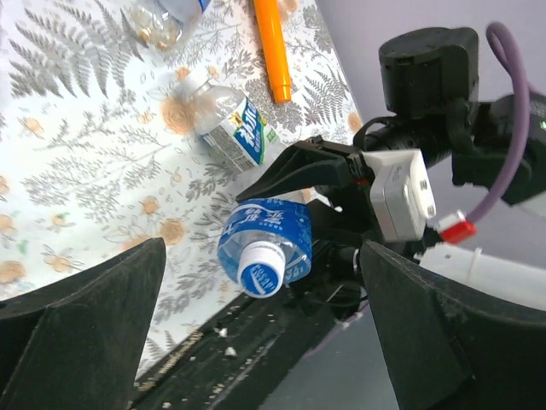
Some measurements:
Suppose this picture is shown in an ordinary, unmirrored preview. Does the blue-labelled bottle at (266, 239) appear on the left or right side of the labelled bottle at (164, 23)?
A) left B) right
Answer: B
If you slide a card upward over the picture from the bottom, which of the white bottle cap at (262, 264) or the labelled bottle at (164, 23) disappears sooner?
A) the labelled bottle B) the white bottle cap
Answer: B
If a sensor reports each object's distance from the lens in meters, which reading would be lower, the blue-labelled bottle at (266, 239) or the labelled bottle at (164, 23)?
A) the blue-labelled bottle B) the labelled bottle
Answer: A
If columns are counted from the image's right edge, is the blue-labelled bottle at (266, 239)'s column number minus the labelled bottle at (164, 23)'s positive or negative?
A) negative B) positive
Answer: A
